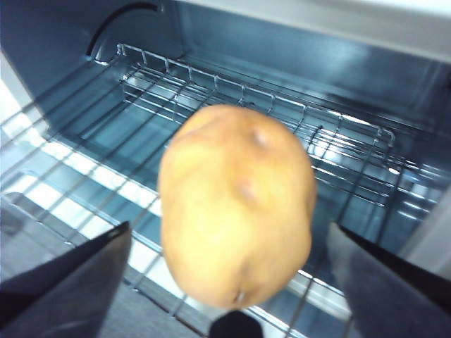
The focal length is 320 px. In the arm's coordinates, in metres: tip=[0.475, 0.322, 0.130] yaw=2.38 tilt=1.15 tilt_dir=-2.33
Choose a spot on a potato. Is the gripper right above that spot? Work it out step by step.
Potato: pixel (238, 205)
Where the gripper would land: (230, 229)
Offset right in the picture: about 0.003 m
Offset up in the picture: about -0.009 m, after correcting for the viewing angle (in raw pixels, the point is above the landing spot)
Picture right, in the arm's axes = (cos(yaw), sin(yaw)) = (cos(2.38), sin(2.38)) = (-0.724, 0.690)
Picture up, in the arm's axes = (-sin(yaw), cos(yaw)) = (-0.690, -0.724)
Move = offset right * picture right + offset up * picture up = 0.003 * (-0.724, 0.690) + (-0.009) * (-0.690, -0.724) = (0.004, 0.009) m
Target = tip + move = (0.475, 0.322) + (0.004, 0.009) = (0.479, 0.331) m
Distance to move = sqrt(0.004^2 + 0.009^2) = 0.010 m
Lined up (within 0.02 m)? 0.010 < 0.02, so yes
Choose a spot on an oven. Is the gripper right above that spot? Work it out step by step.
Oven: pixel (295, 49)
Where the gripper would land: (230, 229)
Offset right in the picture: about 0.060 m
Offset up in the picture: about 0.218 m
Picture right, in the arm's axes = (cos(yaw), sin(yaw)) = (cos(2.38), sin(2.38)) = (-0.724, 0.690)
Picture up, in the arm's axes = (-sin(yaw), cos(yaw)) = (-0.690, -0.724)
Move = offset right * picture right + offset up * picture up = 0.060 * (-0.724, 0.690) + 0.218 * (-0.690, -0.724) = (-0.194, -0.116) m
Target = tip + move = (0.475, 0.322) + (-0.194, -0.116) = (0.281, 0.206) m
Distance to move = sqrt((-0.194)^2 + (-0.116)^2) = 0.226 m
Lined up (within 0.02 m)? 0.226 >= 0.02, so no
